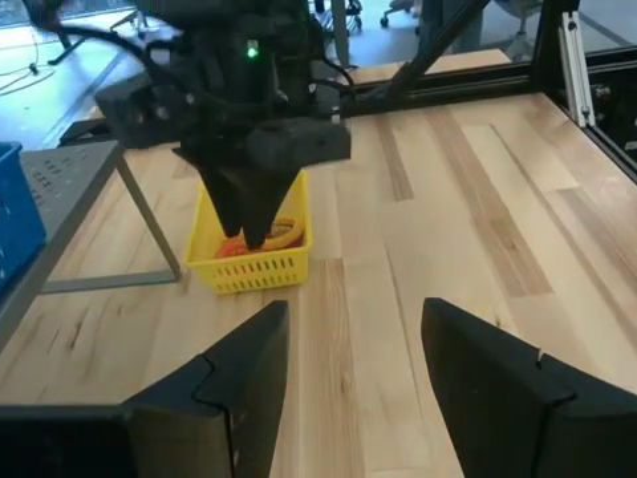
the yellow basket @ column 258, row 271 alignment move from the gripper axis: 0.069 m to the left, then 0.102 m down
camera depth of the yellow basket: 0.391 m
